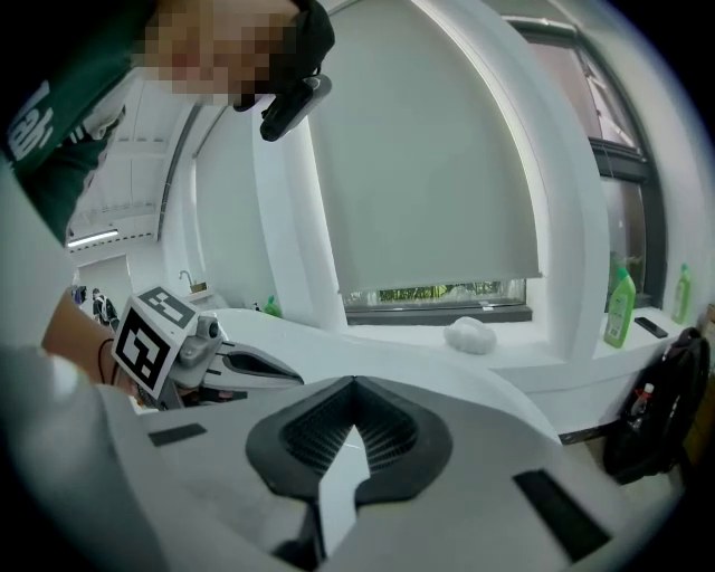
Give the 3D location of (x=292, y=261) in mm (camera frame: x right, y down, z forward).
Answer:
(-232, -94, 576)

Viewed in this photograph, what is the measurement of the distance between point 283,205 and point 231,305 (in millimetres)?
1072

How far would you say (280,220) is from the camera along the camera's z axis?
55.8 centimetres

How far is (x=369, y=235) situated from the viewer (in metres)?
0.60

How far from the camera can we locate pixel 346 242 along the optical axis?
649 mm

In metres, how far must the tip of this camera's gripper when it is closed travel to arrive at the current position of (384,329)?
0.64

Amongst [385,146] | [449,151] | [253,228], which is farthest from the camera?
[253,228]

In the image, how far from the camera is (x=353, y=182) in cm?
57.6

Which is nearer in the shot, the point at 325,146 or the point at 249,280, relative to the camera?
the point at 325,146

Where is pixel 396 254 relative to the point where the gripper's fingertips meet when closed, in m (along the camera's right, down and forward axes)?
(0.142, -0.173, 0.473)

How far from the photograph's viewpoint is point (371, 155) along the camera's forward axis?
0.52 m

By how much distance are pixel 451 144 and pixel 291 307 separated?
81.0cm

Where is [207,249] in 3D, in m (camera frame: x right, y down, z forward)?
(-1.372, -0.354, 1.228)

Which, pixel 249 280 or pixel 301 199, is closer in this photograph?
pixel 301 199

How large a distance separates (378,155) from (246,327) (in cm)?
83.4

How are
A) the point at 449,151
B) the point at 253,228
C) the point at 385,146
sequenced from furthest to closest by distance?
the point at 253,228, the point at 385,146, the point at 449,151

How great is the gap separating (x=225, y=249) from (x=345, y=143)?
43.48 inches

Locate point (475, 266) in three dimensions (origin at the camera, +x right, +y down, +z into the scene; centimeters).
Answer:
(37.3, -6.9, 47.0)

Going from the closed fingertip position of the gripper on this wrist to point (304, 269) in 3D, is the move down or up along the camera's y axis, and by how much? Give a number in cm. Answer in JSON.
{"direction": "up", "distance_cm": 11.7}

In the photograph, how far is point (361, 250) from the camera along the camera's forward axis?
0.63 meters

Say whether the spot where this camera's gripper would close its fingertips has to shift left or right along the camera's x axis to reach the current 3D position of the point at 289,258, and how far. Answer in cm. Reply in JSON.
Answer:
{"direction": "left", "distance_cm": 23.5}

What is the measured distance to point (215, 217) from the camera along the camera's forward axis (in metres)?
1.07

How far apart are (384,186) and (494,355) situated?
2.093ft

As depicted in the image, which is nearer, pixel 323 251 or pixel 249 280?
pixel 323 251

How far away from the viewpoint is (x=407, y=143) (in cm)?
45.8

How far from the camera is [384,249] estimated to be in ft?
1.95

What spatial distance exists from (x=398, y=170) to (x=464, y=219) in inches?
10.74
